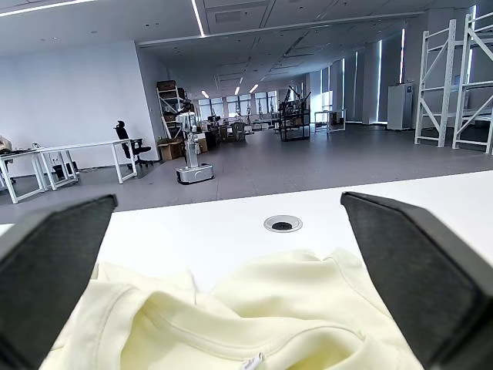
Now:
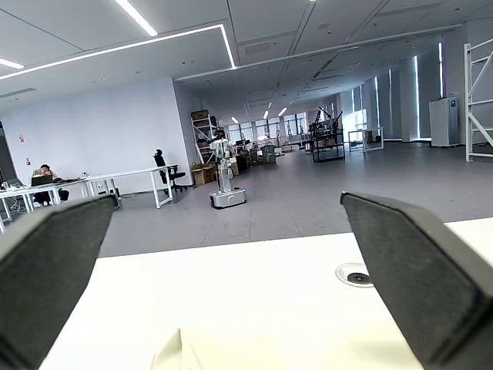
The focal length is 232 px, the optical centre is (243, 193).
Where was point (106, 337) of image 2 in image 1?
hidden
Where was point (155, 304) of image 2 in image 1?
hidden
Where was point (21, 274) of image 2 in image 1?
on the gripper
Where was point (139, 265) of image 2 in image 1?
hidden
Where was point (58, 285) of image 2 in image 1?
on the gripper
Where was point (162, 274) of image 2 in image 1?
hidden
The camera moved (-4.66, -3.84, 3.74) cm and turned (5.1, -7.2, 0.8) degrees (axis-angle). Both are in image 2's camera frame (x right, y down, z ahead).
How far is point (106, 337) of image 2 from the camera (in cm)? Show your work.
In image 1: hidden, so can't triangulate
Estimated depth ≈ 28.7 cm
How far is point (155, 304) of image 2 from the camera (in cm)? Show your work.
In image 1: hidden, so can't triangulate
Estimated depth ≈ 33.7 cm
